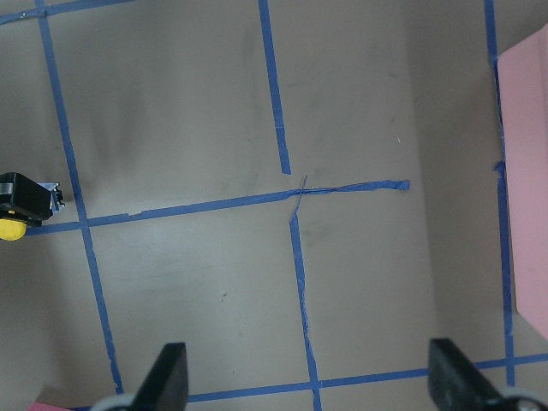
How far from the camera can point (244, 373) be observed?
19.17 inches

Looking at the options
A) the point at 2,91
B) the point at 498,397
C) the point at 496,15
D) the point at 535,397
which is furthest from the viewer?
the point at 535,397

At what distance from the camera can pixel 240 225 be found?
459mm

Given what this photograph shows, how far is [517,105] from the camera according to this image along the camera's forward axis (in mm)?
393

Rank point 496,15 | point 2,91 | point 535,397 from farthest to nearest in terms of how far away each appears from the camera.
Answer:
point 535,397 > point 2,91 > point 496,15

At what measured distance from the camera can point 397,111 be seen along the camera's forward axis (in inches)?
17.12

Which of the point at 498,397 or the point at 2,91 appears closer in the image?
the point at 498,397

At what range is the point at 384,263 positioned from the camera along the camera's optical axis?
46.1cm

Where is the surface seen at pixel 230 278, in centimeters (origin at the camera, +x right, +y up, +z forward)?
(-5.2, -8.5, 46.9)

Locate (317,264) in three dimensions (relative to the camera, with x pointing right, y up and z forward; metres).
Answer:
(0.049, -0.067, 0.463)

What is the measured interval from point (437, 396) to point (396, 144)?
340 mm

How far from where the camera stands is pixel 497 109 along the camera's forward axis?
1.414ft

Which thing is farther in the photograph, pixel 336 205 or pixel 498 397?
pixel 336 205

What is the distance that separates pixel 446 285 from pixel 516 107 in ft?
0.678

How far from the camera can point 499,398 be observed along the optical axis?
11.0cm

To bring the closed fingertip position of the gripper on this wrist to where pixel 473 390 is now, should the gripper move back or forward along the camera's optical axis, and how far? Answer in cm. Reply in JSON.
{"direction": "back", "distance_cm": 4.9}

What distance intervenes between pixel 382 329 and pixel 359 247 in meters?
0.105

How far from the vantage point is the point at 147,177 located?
1.491ft

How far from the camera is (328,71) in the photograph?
431 mm

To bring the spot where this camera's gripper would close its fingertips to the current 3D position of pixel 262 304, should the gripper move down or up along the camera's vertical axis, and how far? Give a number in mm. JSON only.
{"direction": "down", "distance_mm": 58}

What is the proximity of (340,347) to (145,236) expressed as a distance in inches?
10.50

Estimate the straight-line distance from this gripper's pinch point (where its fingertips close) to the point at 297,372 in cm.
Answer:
35.5

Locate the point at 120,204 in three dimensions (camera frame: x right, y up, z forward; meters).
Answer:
(-0.179, 0.003, 0.460)

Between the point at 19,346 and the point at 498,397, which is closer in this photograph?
the point at 498,397

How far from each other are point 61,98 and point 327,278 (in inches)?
14.35

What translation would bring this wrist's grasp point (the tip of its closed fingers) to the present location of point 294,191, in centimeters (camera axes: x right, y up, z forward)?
(1.0, 7.6, 29.1)

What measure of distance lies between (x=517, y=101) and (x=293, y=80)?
0.743ft
